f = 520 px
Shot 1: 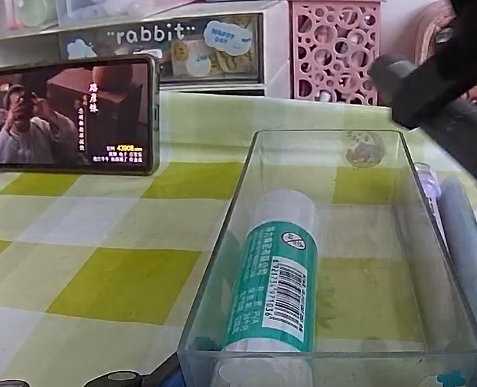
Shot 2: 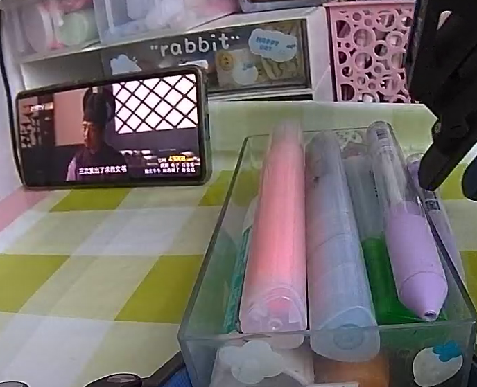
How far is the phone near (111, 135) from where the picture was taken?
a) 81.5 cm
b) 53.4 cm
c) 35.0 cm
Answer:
c)
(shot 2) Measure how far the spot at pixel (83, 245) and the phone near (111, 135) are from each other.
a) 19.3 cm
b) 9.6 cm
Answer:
b)
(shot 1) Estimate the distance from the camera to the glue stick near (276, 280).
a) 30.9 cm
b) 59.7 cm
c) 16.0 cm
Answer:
c)
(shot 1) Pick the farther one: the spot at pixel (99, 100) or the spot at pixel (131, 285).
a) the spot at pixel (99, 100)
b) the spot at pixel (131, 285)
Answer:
a)
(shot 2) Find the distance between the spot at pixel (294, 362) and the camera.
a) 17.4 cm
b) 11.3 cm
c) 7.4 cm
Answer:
b)
